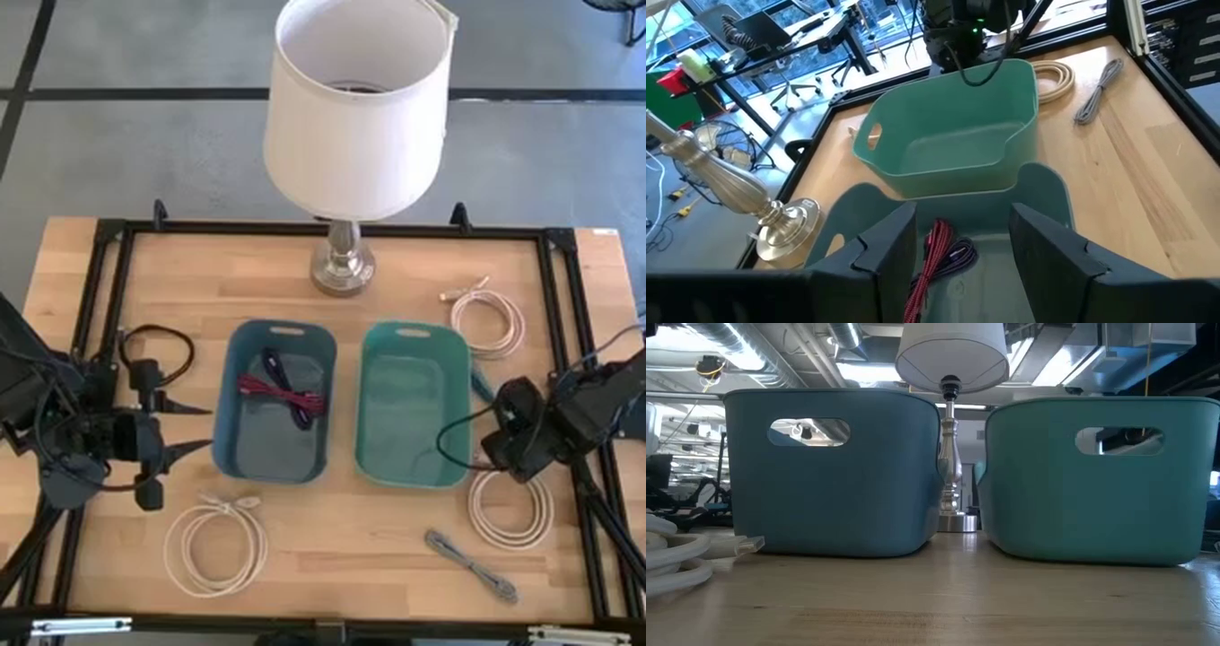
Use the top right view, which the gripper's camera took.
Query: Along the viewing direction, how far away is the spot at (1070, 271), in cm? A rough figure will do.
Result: 7 centimeters
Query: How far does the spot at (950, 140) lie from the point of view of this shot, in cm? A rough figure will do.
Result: 57 centimeters
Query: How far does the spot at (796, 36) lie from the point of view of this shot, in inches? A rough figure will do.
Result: 86 inches
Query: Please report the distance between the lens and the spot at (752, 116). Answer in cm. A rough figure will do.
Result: 299 centimeters
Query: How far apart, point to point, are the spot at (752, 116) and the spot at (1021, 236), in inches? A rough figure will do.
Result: 139 inches
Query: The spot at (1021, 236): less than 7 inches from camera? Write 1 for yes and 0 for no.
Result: 1
